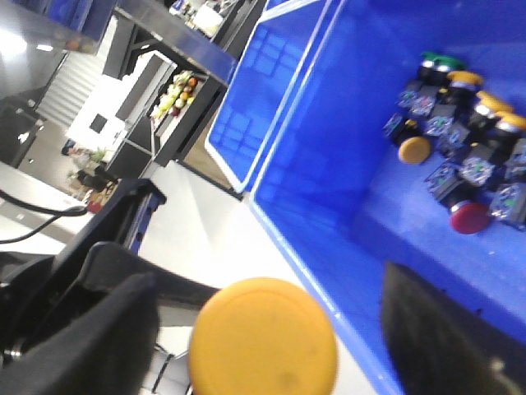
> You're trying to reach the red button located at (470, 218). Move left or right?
The red button located at (470, 218)? right.
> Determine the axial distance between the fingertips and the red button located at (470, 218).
Looks like 268 mm.
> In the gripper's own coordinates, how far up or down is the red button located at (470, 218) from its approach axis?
It's 99 mm down in the gripper's frame.
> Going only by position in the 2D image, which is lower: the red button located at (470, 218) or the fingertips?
The fingertips are lower in the 2D image.
